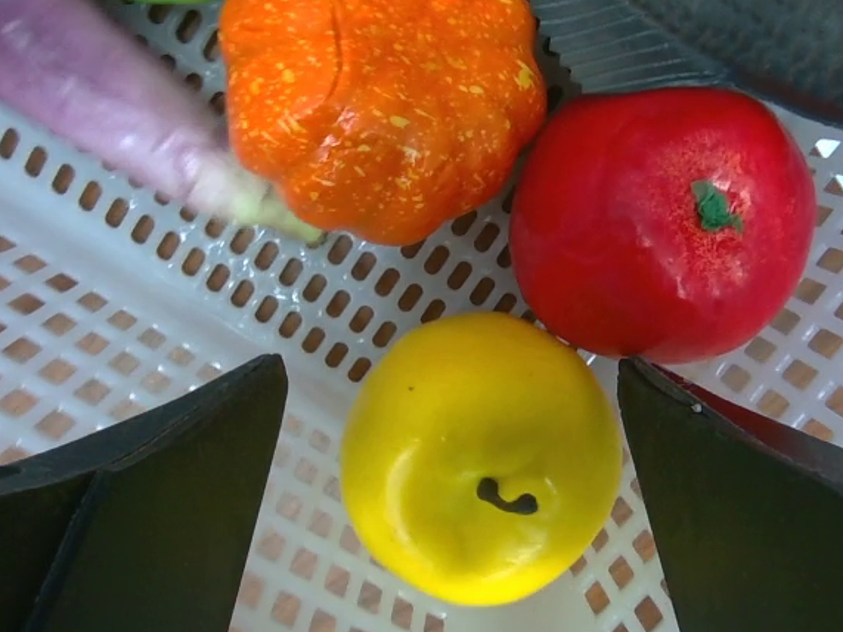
1. Which way should the camera turn, right or left, for the purple eggplant to leave the frame before whatever is at the centre of the current view does?
right
2. Would shifting the purple eggplant a little to the right in the picture bring it closer to the orange pumpkin there?
yes
3. If the gripper were lined up over the orange pumpkin but meant to reach the red tomato at (660, 222), which way should it shift in the image, left or right?
right
4. After a 180-degree roll of the camera about its lens axis, is the yellow fruit at (479, 458) pictured to the left or right of the red tomato at (660, 222)?
right
